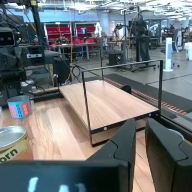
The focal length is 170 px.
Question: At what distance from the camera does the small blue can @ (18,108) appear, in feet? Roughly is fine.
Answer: 2

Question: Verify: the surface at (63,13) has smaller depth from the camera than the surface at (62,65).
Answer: Nope.

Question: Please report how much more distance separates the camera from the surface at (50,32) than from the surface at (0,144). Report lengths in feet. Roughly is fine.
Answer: 14

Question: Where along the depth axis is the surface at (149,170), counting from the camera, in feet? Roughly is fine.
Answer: 1

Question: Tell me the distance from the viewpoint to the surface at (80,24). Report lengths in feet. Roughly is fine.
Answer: 15

